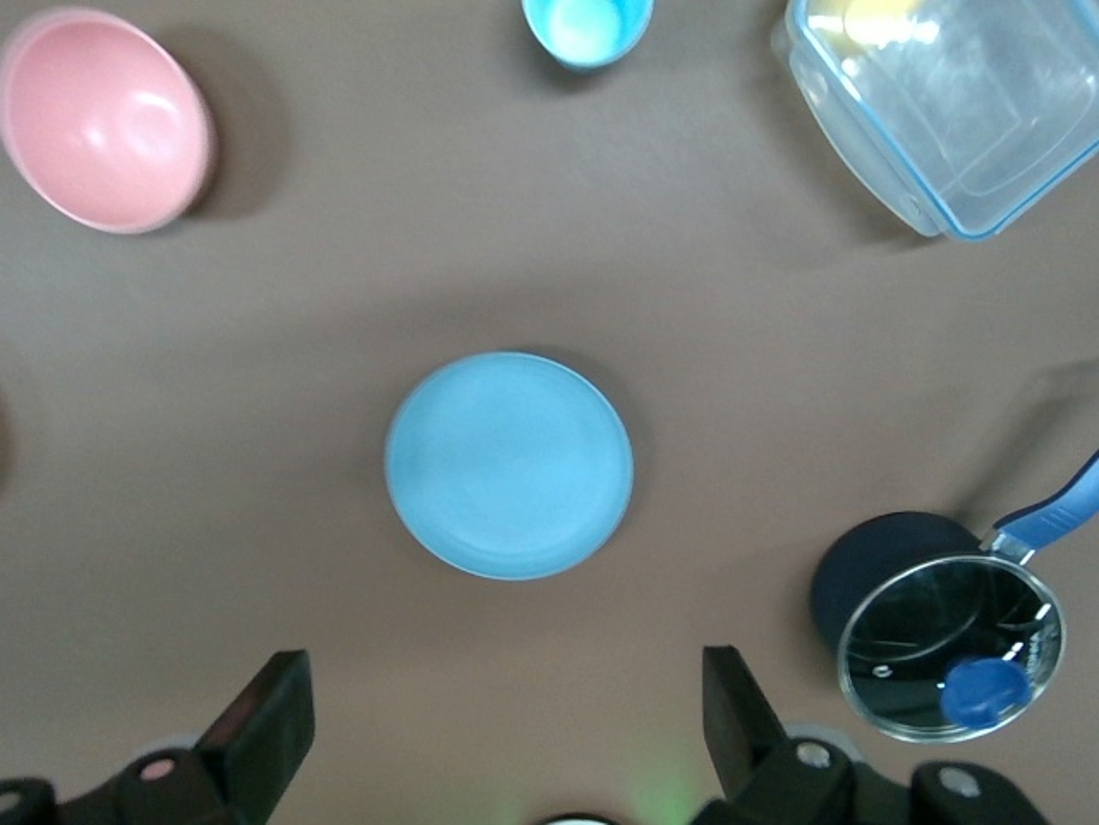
### width of the blue plate? Measure in centimetres. Spell it out.
Twenty centimetres

### How far is it from the blue plate at (509,459) over to the pink bowl at (105,121)? Measure in centimetres. Spell it out.
Thirty-nine centimetres

